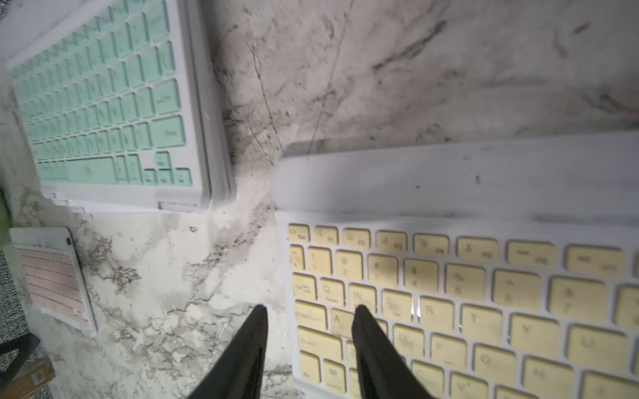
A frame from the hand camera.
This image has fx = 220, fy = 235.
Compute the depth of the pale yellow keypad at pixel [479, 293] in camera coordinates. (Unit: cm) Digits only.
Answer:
9.9
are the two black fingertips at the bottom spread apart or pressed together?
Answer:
spread apart
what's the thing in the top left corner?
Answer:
It's a white keyboard with mint green keys.
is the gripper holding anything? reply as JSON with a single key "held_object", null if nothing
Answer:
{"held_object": null}
